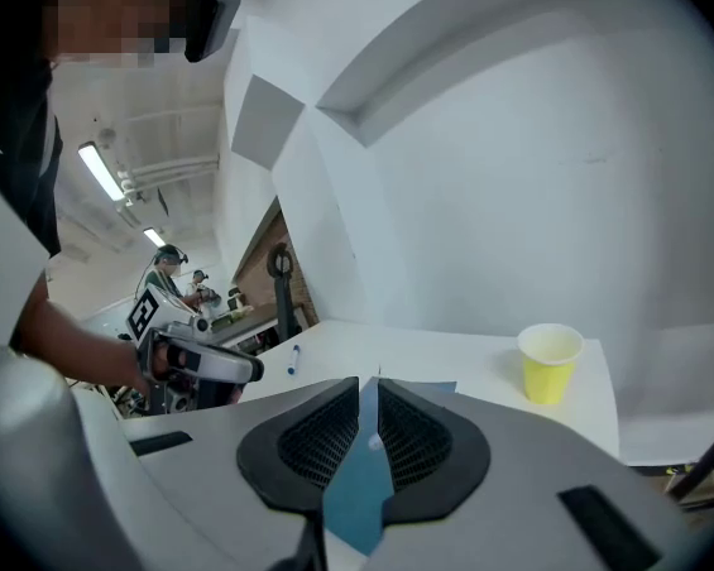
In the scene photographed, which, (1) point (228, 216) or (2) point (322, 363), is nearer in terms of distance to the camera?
(2) point (322, 363)

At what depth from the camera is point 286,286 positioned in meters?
0.818

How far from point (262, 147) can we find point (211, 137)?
2173mm

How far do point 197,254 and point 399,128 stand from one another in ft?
17.270

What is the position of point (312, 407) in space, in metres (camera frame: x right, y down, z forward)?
(-0.020, 0.054, 0.076)

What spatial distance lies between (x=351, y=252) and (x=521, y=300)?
18.05 inches

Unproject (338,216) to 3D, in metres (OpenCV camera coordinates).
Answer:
(-0.054, -0.192, 0.517)

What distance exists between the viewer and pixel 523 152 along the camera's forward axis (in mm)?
270

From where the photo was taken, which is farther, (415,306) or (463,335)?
(415,306)

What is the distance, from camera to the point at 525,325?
385 millimetres

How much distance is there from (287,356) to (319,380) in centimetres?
20.3

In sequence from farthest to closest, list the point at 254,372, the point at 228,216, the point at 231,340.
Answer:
the point at 228,216 → the point at 231,340 → the point at 254,372

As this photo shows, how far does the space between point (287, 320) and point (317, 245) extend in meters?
0.373

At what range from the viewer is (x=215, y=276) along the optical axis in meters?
3.843

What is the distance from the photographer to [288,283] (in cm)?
82.1

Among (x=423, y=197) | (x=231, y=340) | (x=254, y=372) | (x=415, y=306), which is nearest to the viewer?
(x=254, y=372)

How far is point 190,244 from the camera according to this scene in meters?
3.779

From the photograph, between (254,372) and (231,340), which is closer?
(254,372)

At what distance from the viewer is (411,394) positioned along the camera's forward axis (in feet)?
0.274

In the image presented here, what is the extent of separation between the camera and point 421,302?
61.5 cm

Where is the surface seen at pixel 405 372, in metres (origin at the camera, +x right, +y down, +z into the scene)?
(0.085, 0.155, 0.318)

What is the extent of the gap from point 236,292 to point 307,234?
3.905m

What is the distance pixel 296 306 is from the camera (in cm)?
145.9
